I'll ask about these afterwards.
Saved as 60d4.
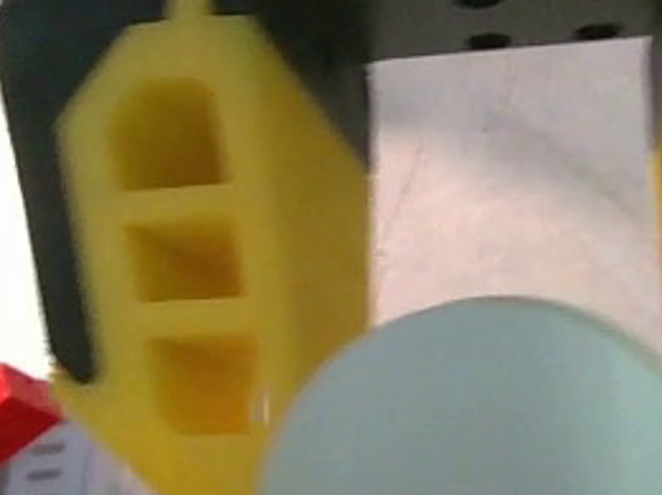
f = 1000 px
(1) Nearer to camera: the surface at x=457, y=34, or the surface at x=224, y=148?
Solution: The surface at x=224, y=148.
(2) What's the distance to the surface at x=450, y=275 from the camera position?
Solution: 38.3 cm.
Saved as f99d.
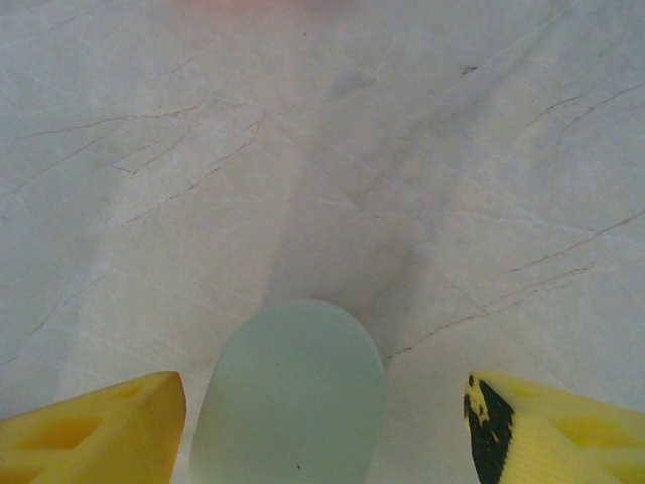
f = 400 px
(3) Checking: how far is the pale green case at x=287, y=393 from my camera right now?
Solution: 8.9 cm.
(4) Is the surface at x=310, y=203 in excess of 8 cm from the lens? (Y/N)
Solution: Y.
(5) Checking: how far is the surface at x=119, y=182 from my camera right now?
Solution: 12.3 cm.
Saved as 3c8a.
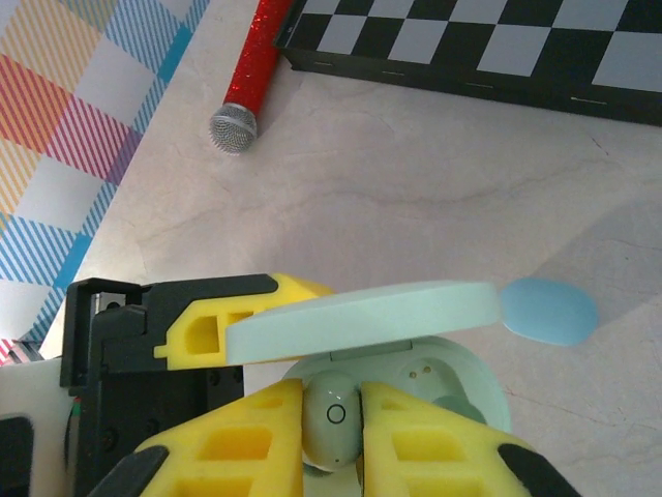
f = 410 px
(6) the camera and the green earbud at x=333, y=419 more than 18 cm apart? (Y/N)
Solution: N.
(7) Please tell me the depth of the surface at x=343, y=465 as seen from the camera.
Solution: 8.6 cm.
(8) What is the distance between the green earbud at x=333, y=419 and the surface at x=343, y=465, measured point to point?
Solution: 1.0 cm.
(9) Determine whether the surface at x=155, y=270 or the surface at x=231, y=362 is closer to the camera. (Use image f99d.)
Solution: The surface at x=231, y=362.
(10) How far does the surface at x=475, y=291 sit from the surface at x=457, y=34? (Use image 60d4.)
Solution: 25.2 cm.
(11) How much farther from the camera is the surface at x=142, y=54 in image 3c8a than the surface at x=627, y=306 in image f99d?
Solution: 47.0 cm.
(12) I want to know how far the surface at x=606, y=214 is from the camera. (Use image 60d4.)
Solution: 36.5 cm.
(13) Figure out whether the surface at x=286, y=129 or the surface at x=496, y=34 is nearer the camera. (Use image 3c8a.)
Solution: The surface at x=496, y=34.
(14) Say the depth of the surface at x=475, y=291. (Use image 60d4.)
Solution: 37.5 cm.
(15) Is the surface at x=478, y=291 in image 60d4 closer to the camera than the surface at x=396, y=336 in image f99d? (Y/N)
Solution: N.
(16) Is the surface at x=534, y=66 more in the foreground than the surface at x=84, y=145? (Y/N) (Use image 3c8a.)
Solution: Y.
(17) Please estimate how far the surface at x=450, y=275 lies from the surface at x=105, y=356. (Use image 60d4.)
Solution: 29.7 cm.
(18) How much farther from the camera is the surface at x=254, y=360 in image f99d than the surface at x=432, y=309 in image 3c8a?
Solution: 2.2 cm.
